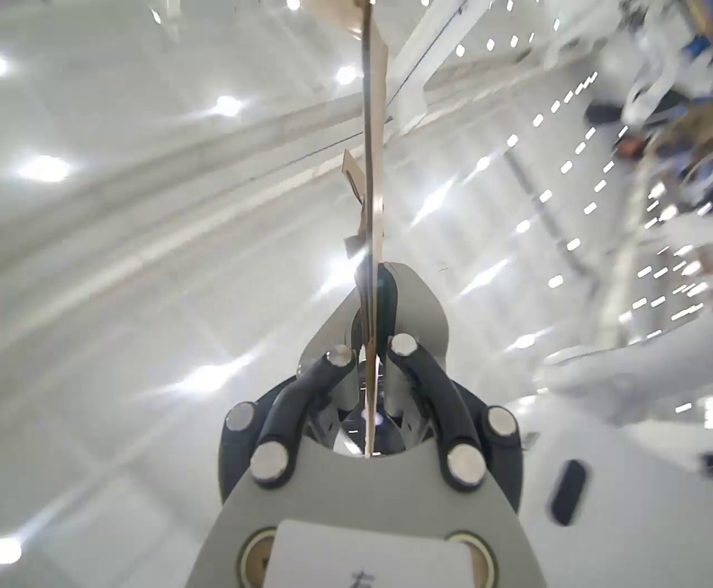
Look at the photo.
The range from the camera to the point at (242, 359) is 397 cm.
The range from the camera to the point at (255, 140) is 397 cm.
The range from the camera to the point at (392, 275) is 11 cm.
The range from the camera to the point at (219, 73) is 335 cm.
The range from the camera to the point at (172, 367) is 375 cm.
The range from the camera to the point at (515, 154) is 503 cm.
